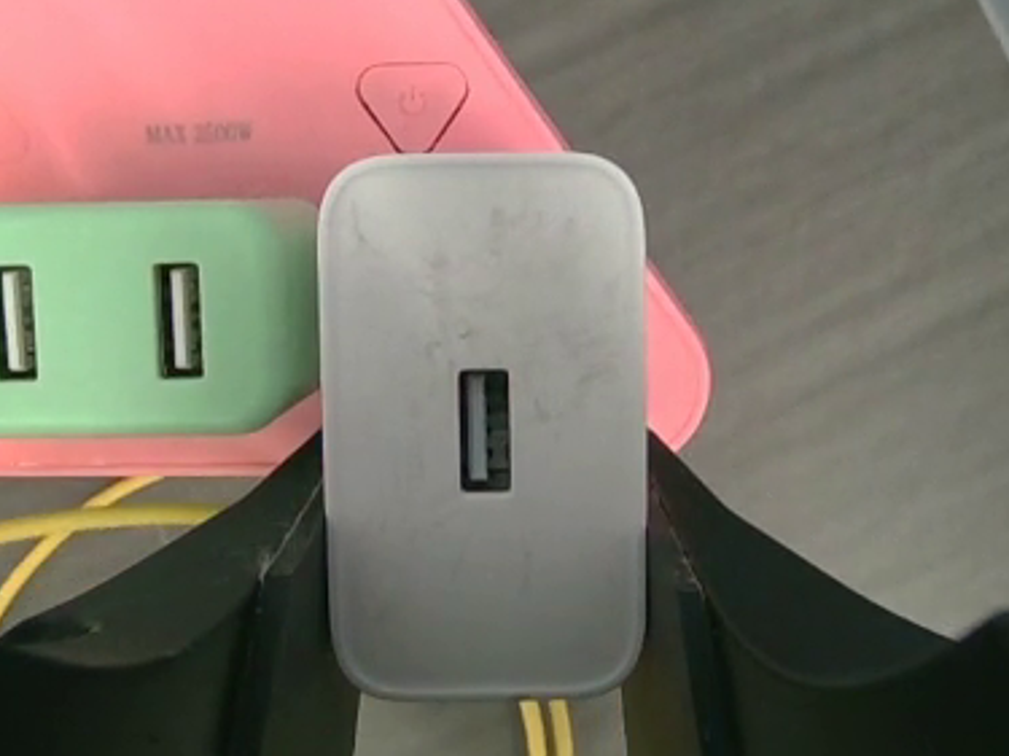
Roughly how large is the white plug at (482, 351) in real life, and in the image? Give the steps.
Physical size: about 5.3 cm
Edge pixels: (479, 158), (490, 696)
Size in the image = sqrt((490 - 479)^2 + (696 - 158)^2) = 538 px
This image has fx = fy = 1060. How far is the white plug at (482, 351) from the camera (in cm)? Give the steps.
Distance from the camera = focal length * physical size / size in the image = 1060 * 5.3 / 538 = 10.4 cm
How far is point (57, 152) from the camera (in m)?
0.151
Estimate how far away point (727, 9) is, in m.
0.192
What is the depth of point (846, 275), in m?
0.189
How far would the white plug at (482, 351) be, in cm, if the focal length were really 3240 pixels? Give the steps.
Distance from the camera = focal length * physical size / size in the image = 3240 * 5.3 / 538 = 31.9 cm
